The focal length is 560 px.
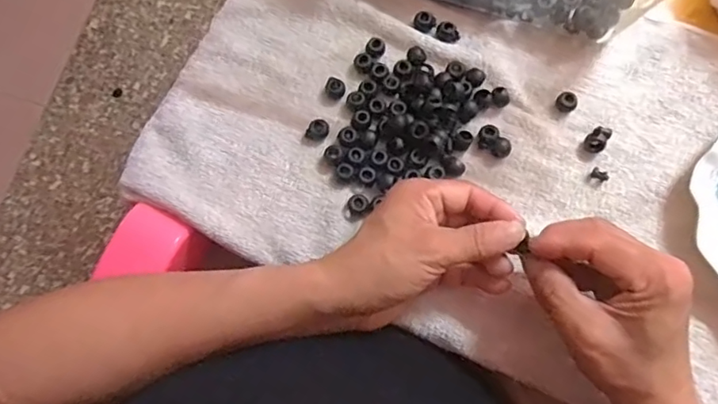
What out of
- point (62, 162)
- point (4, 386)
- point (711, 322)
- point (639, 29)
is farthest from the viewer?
point (62, 162)

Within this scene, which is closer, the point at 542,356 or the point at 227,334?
the point at 227,334

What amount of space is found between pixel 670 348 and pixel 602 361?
36 millimetres

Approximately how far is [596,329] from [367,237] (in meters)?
0.143

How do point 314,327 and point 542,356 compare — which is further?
point 542,356

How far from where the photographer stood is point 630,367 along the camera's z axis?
318 millimetres

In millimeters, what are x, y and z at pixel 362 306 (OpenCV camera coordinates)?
(2, 64, 345)

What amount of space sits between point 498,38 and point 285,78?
174 mm

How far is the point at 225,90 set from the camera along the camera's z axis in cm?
44.2

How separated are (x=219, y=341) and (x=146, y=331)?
4.4 cm

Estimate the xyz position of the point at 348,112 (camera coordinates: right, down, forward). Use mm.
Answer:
(-8, -69, 434)

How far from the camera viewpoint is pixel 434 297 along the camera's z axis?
15.94 inches

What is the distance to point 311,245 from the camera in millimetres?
410

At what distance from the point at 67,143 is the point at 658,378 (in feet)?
2.977

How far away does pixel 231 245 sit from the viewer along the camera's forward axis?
0.413m

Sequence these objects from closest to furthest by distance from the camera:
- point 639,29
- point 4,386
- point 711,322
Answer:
point 4,386
point 711,322
point 639,29

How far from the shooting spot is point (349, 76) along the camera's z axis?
1.450ft

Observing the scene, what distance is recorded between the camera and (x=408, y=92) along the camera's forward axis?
0.433 m

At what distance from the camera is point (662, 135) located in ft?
1.432

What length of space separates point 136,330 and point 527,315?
0.263 metres

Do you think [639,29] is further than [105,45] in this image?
No

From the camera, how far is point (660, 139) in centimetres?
43.6

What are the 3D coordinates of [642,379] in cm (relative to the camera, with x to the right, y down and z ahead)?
(16.0, 10.0, 31.8)
